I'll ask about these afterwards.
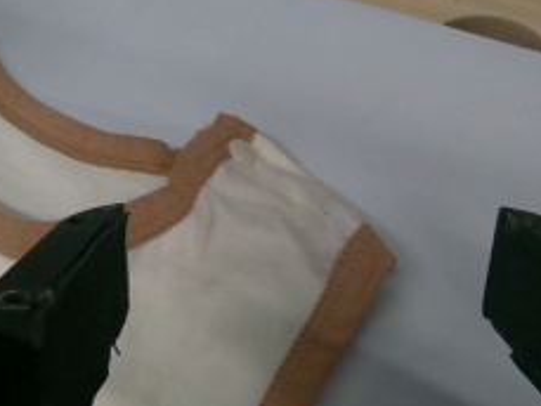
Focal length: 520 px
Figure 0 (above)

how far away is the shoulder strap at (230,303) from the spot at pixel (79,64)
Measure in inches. 4.4 inches
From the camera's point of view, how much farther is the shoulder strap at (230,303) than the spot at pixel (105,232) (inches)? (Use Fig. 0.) 2.1 inches
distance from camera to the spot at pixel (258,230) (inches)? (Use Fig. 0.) 5.7 inches
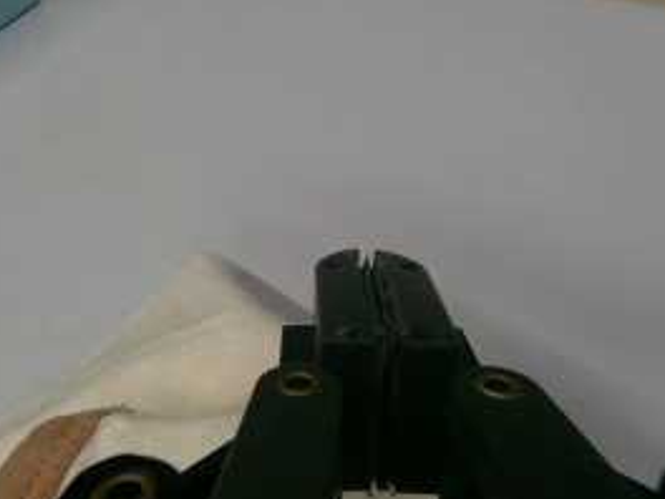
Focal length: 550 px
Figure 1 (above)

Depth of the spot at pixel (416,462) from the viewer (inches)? 3.0 inches
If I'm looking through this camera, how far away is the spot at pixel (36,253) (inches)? 8.1 inches
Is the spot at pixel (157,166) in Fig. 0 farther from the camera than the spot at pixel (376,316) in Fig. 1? yes
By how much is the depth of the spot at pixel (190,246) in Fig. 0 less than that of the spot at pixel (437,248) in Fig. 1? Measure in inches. 1.3 inches
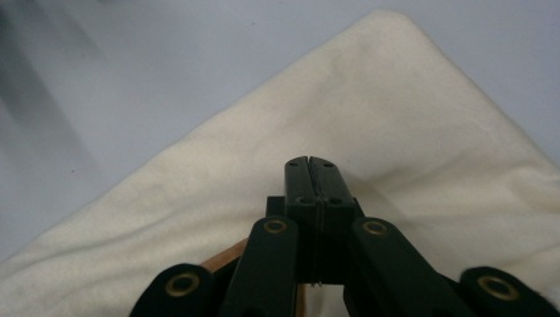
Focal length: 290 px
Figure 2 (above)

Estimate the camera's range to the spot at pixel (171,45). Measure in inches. 6.6 inches
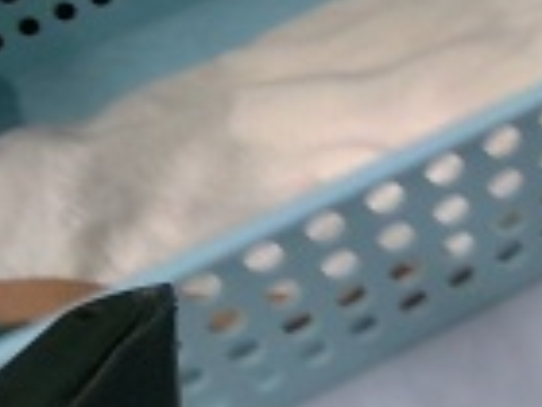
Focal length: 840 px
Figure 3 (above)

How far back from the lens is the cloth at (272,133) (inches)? 11.5 inches
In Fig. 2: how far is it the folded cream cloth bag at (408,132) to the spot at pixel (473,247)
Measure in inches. 2.1 inches
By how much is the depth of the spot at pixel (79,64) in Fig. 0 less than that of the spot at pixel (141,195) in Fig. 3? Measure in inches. 3.8 inches
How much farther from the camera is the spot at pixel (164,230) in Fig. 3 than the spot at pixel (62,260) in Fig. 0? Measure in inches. 8.0 inches
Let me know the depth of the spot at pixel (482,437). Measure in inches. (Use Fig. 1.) 2.4 inches
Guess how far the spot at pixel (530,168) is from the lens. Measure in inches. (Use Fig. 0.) 6.0 inches
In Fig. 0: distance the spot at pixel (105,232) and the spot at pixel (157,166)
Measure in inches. 3.0 inches
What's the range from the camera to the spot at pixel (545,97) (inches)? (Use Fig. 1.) 8.3 inches
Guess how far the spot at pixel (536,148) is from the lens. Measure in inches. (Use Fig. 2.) 4.6 inches
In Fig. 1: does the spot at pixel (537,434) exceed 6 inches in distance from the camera no
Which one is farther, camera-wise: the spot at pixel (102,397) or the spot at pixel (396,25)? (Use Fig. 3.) the spot at pixel (396,25)
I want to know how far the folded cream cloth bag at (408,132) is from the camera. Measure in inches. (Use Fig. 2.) 5.1 inches
